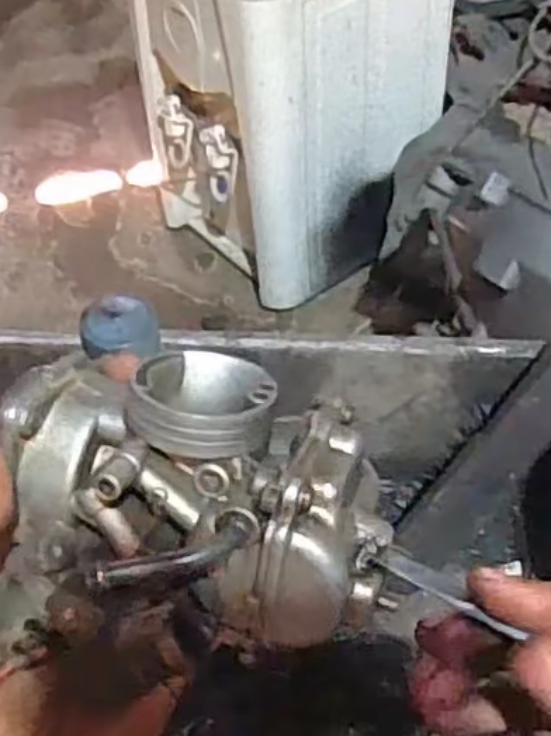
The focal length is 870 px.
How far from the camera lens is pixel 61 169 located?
4.822 feet

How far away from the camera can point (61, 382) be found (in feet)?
0.84

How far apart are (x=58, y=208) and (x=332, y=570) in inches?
48.24

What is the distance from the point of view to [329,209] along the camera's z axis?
113.2 centimetres

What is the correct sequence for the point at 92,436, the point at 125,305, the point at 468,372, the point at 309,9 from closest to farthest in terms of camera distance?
1. the point at 92,436
2. the point at 125,305
3. the point at 468,372
4. the point at 309,9

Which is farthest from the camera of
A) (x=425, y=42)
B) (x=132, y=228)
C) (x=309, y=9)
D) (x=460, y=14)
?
(x=132, y=228)

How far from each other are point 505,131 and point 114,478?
98.5 cm

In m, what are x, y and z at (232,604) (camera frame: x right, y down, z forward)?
(-0.012, 0.064, 0.237)

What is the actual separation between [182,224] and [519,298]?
28.89 inches

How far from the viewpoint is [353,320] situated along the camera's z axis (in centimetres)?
120.0

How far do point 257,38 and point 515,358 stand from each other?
55.1 cm

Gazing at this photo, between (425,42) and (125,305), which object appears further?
(425,42)

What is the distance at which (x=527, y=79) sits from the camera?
1071 millimetres

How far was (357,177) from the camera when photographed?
1.14 m

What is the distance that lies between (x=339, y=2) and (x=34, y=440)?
0.82 meters

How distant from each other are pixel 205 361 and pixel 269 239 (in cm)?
87.1

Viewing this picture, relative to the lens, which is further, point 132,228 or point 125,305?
point 132,228

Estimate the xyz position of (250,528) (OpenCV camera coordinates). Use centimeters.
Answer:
(-0.6, 4.1, 22.2)

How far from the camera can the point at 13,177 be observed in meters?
1.45

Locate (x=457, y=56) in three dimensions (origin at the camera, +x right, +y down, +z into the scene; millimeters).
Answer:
(241, -412, 1152)

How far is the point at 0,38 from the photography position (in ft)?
5.80

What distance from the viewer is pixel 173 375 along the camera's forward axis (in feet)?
0.85

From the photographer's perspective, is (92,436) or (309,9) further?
(309,9)
